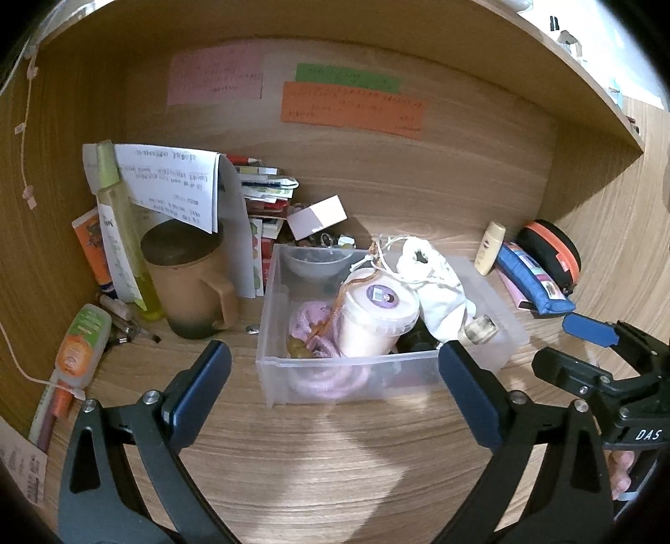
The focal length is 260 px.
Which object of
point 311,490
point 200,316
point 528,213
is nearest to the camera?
point 311,490

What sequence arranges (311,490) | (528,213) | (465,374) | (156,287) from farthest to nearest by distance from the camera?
(528,213), (156,287), (311,490), (465,374)

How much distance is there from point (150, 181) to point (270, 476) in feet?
0.877

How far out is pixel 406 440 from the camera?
18.5cm

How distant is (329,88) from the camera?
28.7 cm

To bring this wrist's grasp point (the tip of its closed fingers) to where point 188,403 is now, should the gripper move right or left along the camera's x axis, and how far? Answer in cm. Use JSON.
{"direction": "left", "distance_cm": 4.5}

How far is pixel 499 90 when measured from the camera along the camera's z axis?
0.936ft

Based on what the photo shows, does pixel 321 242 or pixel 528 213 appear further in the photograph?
pixel 528 213

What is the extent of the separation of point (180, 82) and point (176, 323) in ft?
1.080

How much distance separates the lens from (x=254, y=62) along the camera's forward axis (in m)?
0.250

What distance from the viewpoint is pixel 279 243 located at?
0.321 metres

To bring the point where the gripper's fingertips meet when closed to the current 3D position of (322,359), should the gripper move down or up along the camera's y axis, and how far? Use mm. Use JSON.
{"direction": "down", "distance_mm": 27}

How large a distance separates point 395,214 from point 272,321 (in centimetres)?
28.0

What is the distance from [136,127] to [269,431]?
0.444m

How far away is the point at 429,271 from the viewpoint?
206 mm

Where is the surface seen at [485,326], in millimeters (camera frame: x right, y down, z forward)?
(142, 53, 209)

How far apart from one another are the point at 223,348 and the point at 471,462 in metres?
0.231

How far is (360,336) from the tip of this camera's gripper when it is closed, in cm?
7.1

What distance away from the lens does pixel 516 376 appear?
244 millimetres

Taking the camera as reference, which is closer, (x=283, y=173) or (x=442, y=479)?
(x=442, y=479)

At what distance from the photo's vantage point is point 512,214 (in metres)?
0.421

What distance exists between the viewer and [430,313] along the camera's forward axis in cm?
21.1

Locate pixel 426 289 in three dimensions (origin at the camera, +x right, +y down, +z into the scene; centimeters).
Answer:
(7.5, 1.6, 20.3)

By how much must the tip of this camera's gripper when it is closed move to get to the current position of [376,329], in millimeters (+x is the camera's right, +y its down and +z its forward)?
(30, 8, 53)

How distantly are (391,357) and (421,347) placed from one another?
0.072 metres

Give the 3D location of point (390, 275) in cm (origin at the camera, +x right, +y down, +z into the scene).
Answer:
(4.9, 0.5, 22.6)

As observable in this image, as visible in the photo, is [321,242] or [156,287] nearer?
[156,287]
